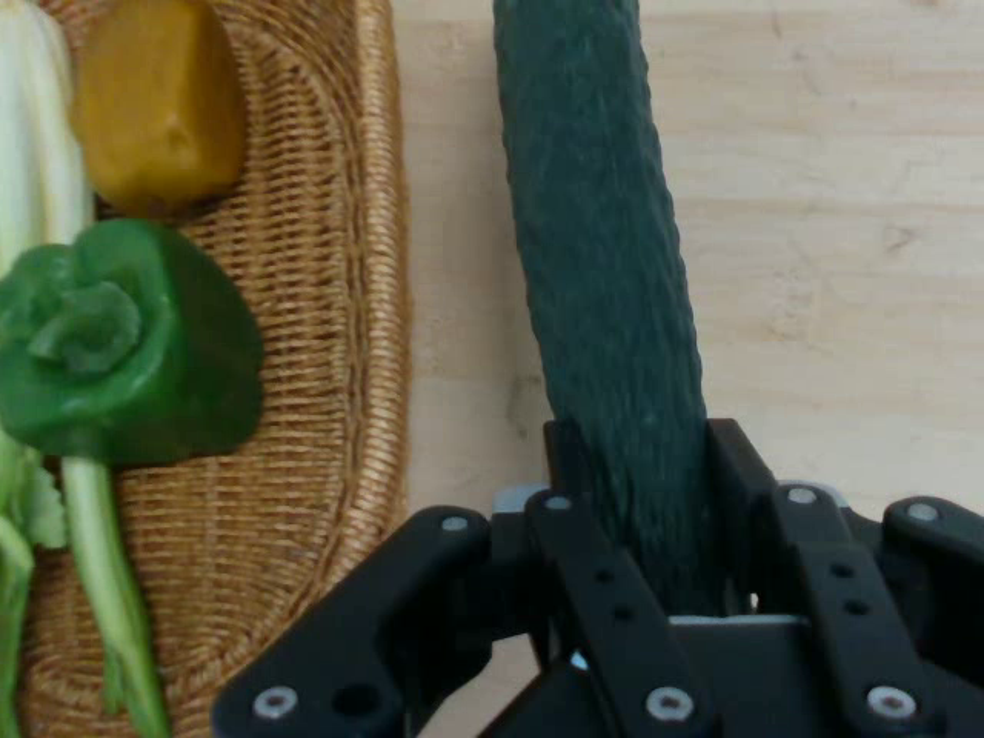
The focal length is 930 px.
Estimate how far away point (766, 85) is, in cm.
32.3
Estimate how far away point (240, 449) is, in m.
0.338
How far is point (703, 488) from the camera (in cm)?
18.3
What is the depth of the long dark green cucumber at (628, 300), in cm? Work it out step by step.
Real size ≈ 3.3 cm
Endpoints: (531, 318), (686, 291)
Apparent size = √((686 - 531)² + (318 - 291)²) = 157 px
Distance = focal length × real size / apparent size = 930 × 3.3 / 157 = 19.5 cm
